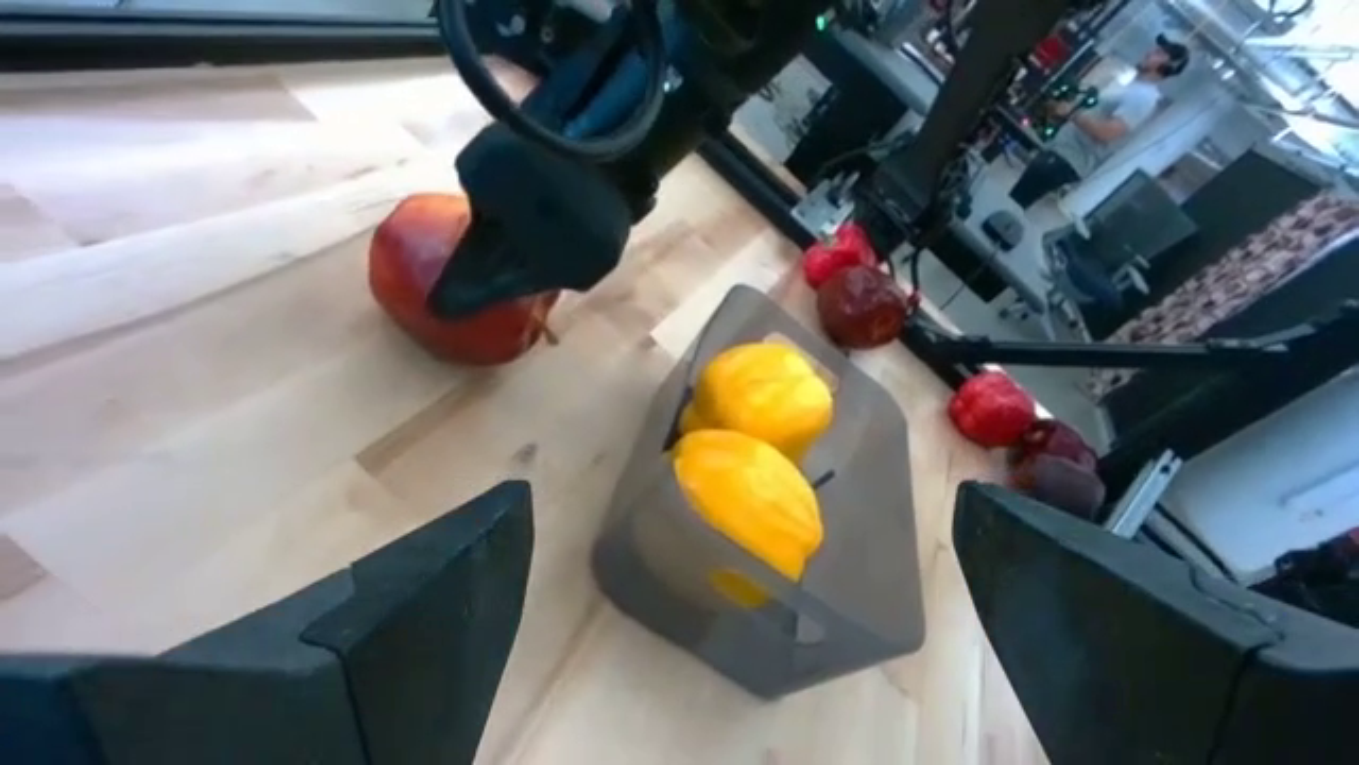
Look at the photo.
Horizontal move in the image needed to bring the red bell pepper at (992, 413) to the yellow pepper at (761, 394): left.
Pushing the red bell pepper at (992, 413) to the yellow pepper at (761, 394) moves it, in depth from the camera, closer
